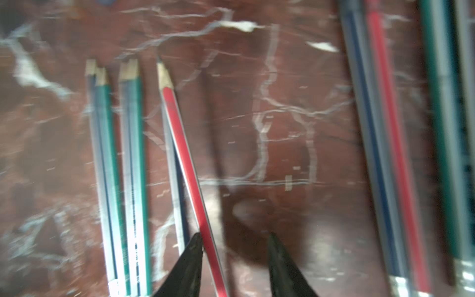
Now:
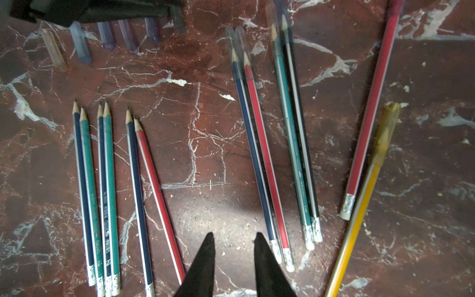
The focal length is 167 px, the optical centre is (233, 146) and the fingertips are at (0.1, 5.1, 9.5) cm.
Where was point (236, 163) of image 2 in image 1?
[334, 152]
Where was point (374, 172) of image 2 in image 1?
out of view
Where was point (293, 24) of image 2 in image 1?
out of view
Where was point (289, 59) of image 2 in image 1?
out of view
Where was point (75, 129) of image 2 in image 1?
[90, 97]
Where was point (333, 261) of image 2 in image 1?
out of view
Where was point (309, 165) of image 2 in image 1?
out of view
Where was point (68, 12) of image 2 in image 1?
out of view
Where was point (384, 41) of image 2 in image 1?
out of view
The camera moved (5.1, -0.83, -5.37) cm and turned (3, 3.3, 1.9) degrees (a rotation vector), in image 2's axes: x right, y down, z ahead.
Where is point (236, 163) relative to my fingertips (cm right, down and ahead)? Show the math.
Match in image 1: (334, 152)
Lens distortion: small
With the camera's turn undone = (334, 152) rotated by (-3, -3.3, -1.9) degrees = (322, 157)
Shift in x = 322 - 236 = 86 px
Pixels from centre = 322 - 233 = 89 px
Depth = (focal length * move right - pixels from centre * move ahead) / shift = (167 * 5.1 - 89 * (-5.37)) / 86 = (851.7 - (-477.93)) / 86 = 1329.63 / 86 = 15.5 cm
Right of the camera = (x - centre x) * depth / focal length = (236 - 233) * 15.5 / 167 = 0.3 cm
Down from the camera = (y - centre y) * depth / focal length = (163 - 146) * 15.5 / 167 = 1.6 cm
Offset = (right, down, depth) - fingertips = (0.3, 1.6, 15.5) - (0.1, 5.1, 9.5) = (0.2, -3.5, 6.0) cm
Is that point where the fingertips would close? no
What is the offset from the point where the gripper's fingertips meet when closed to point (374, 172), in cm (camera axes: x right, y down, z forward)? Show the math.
Match in image 1: out of view, so can't triangulate
Depth by eye ≈ 13.1 cm
Right of the camera = (x - centre x) * depth / focal length = (374 - 233) * 13.1 / 167 = 11.1 cm
Down from the camera = (y - centre y) * depth / focal length = (172 - 146) * 13.1 / 167 = 2.0 cm
Offset = (right, down, depth) - fingertips = (11.1, 2.0, 13.1) - (0.1, 5.1, 9.5) = (11.0, -3.1, 3.6) cm
Is that point where the fingertips would close? no
